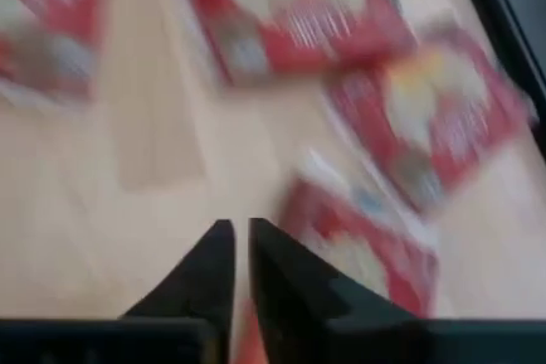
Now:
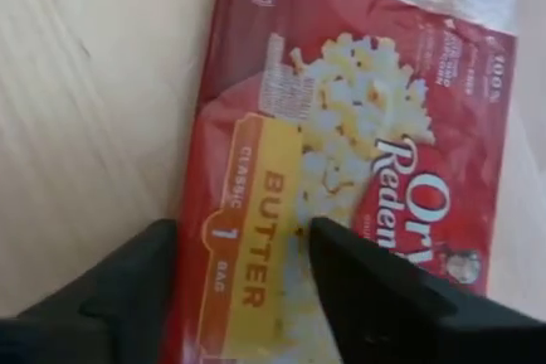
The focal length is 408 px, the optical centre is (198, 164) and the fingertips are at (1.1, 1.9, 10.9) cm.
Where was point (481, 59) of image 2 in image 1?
[418, 263]
